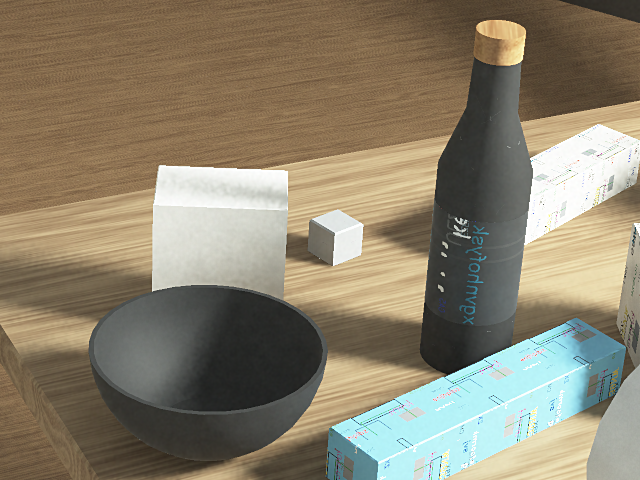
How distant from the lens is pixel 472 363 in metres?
1.160

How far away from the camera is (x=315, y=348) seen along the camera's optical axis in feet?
3.587

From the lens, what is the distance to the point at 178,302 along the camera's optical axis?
1.130 metres

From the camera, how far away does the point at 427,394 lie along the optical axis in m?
1.081

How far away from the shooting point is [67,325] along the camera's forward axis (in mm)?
1194

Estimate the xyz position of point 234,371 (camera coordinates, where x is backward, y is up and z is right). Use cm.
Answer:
(-113.3, -8.3, -5.4)

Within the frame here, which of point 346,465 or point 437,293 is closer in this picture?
point 346,465

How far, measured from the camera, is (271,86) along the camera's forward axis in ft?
12.032

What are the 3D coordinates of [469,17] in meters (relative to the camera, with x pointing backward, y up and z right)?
(-4.051, 0.502, 0.337)

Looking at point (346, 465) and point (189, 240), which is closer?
point (346, 465)

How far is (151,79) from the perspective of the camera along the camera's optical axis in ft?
12.024

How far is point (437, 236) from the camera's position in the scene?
113.4cm

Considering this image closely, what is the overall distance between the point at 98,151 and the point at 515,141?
2335 mm

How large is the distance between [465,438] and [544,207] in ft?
1.002

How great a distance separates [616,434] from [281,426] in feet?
0.794

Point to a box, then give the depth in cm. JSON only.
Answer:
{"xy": [220, 228], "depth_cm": 115.7}

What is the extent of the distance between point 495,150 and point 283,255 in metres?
0.163
